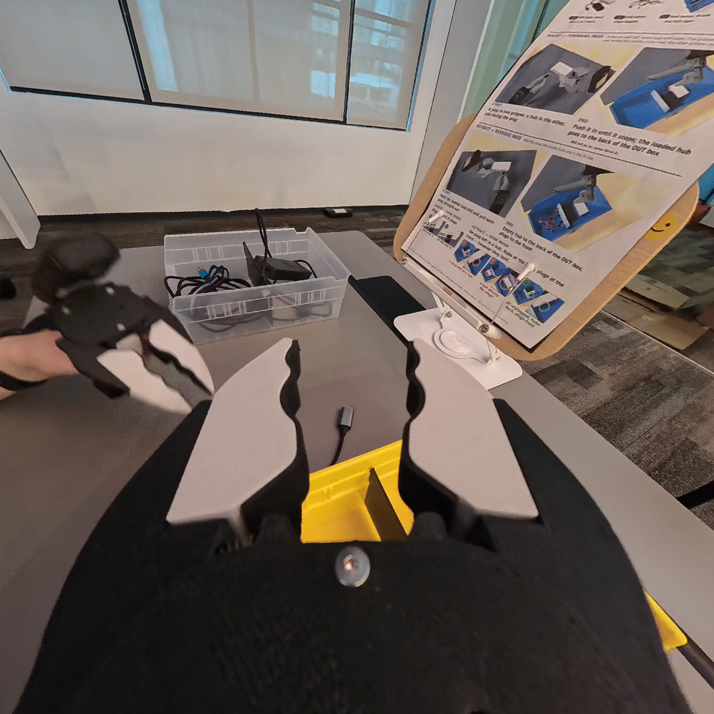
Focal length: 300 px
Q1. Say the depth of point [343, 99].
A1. Looks like 264 cm.

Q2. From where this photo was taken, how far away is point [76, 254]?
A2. Its depth is about 23 cm.

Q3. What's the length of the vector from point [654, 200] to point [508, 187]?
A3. Best guess: 15 cm.

